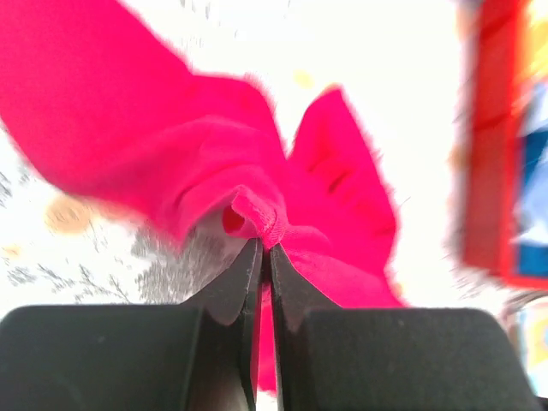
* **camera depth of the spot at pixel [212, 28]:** 354 millimetres
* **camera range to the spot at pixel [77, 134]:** 298 millimetres
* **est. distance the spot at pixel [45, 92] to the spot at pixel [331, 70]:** 304 millimetres
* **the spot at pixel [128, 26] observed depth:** 319 millimetres
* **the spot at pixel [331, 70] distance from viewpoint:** 408 millimetres
